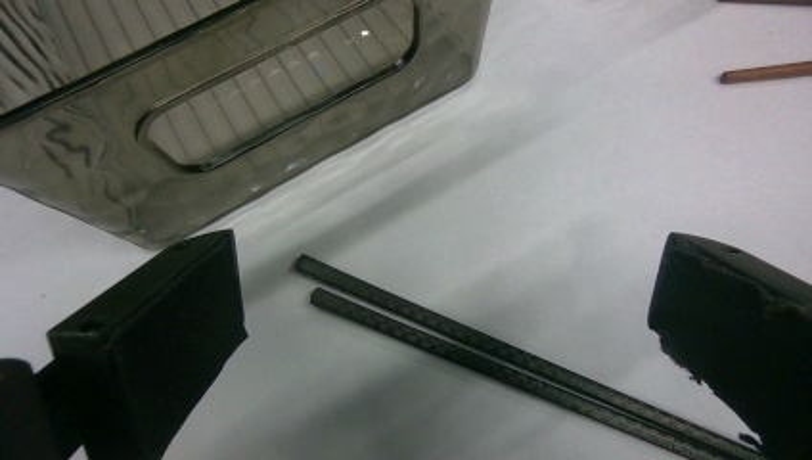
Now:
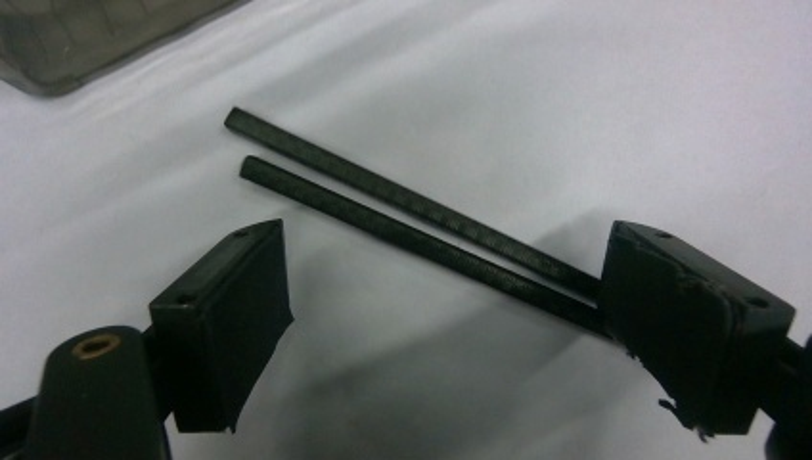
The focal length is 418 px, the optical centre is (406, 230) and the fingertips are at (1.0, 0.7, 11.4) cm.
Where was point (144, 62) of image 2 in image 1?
[229, 218]
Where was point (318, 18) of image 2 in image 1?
[362, 181]
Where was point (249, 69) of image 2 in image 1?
[312, 224]
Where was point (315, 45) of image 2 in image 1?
[361, 202]
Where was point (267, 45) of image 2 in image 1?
[324, 203]
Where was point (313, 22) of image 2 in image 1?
[358, 184]
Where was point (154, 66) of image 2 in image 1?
[237, 221]
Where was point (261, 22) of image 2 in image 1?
[317, 184]
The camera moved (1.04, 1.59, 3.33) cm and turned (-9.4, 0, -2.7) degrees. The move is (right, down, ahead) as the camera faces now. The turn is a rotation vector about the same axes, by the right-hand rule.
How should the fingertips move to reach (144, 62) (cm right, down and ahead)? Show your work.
Match in image 1: (229, 218)
Lens distortion: small
With the camera's turn undone = (229, 218) rotated by (9.4, 0, 2.7) degrees = (228, 140)
Disparity in x = 228 - 144 = 84 px
Pixels from centre = 228 - 406 = -178 px
Depth = (focal length * move right - pixels from centre * move ahead) / disparity = (418 * 1.04 - (-178) * 3.33) / 84 = (434.72 - (-592.74)) / 84 = 1027.46 / 84 = 12.2 cm
Right of the camera = (x - centre x) * depth / focal length = (144 - 406) * 12.2 / 418 = -7.6 cm
Down from the camera = (y - centre y) * depth / focal length = (62 - 230) * 12.2 / 418 = -4.9 cm
From the fingertips = (right, down, depth) - fingertips = (-7.6, -4.9, 12.2) - (1.0, 0.7, 11.4) = (-8.6, -5.6, 0.8) cm
Between the fingers? no
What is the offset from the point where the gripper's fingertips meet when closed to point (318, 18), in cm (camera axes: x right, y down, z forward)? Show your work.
Match in image 1: (362, 181)
Lens distortion: small
With the camera's turn undone = (362, 181) rotated by (9.4, 0, 2.7) degrees = (365, 107)
Disparity in y = 107 - 18 = 89 px
Pixels from centre = 107 - 230 = -123 px
Depth = (focal length * move down - pixels from centre * move ahead) / disparity = (418 * 1.59 - (-123) * 3.33) / 89 = (664.62 - (-409.59)) / 89 = 1074.21 / 89 = 12.1 cm
Right of the camera = (x - centre x) * depth / focal length = (318 - 406) * 12.1 / 418 = -2.5 cm
Down from the camera = (y - centre y) * depth / focal length = (18 - 230) * 12.1 / 418 = -6.1 cm
From the fingertips = (right, down, depth) - fingertips = (-2.5, -6.1, 12.1) - (1.0, 0.7, 11.4) = (-3.5, -6.8, 0.7) cm
Between the fingers? no
